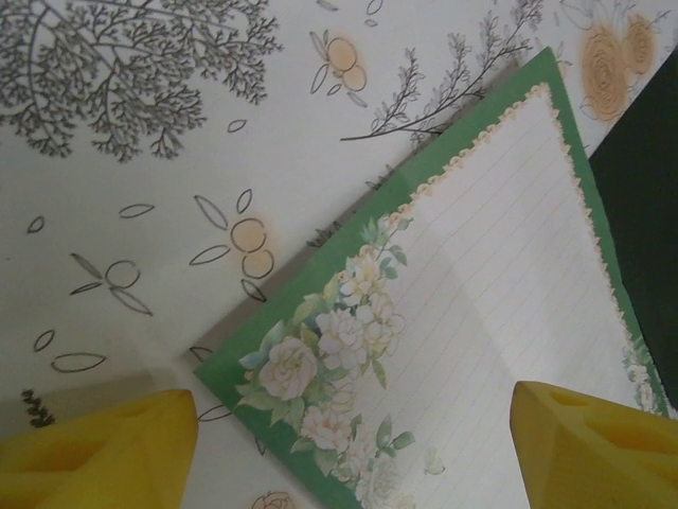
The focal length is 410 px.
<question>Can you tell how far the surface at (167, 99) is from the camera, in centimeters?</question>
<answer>about 9.9 cm</answer>
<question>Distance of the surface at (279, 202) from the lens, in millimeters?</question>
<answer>about 114 mm</answer>
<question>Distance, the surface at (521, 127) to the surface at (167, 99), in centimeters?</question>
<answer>about 12.7 cm</answer>
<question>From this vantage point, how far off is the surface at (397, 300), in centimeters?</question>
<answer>about 13.7 cm</answer>
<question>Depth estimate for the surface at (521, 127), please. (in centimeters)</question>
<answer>about 15.8 cm</answer>
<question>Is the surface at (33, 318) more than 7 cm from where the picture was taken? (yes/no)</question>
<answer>yes</answer>
